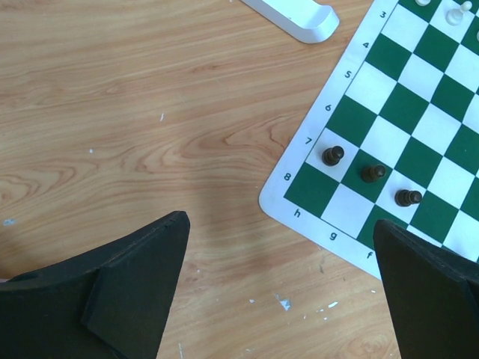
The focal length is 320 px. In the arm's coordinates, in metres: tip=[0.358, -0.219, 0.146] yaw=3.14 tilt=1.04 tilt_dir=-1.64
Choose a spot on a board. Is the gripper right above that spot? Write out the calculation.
Board: pixel (432, 110)
Spot straight below the gripper: (263, 228)
Offset right in the image ≈ 0.159 m
Offset up in the image ≈ 0.114 m
Image right, in the arm's axes = (cos(yaw), sin(yaw)) = (cos(3.14), sin(3.14)) = (-1.000, 0.002)
Image up, in the arm's axes = (-sin(yaw), cos(yaw)) = (-0.002, -1.000)
Move = offset right · image right + offset up · image up = 0.159 · (-1.000, 0.002) + 0.114 · (-0.002, -1.000) = (-0.159, -0.114) m
Target = tip + move = (0.358, -0.219) + (-0.159, -0.114) = (0.199, -0.333) m
Distance to move = √((-0.159)² + (-0.114)²) = 0.196 m
Lined up (within 0.02 m)? 0.196 ≥ 0.02, so no
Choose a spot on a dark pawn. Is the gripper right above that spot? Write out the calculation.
Dark pawn: pixel (409, 197)
Spot straight below the gripper: (263, 228)
Offset right in the image ≈ 0.122 m
Offset up in the image ≈ 0.027 m
Image right, in the arm's axes = (cos(yaw), sin(yaw)) = (cos(3.14), sin(3.14)) = (-1.000, 0.002)
Image up, in the arm's axes = (-sin(yaw), cos(yaw)) = (-0.002, -1.000)
Move = offset right · image right + offset up · image up = 0.122 · (-1.000, 0.002) + 0.027 · (-0.002, -1.000) = (-0.122, -0.027) m
Target = tip + move = (0.358, -0.219) + (-0.122, -0.027) = (0.236, -0.246) m
Distance to move = √((-0.122)² + (-0.027)²) = 0.125 m
Lined up (within 0.02 m)? 0.125 ≥ 0.02, so no
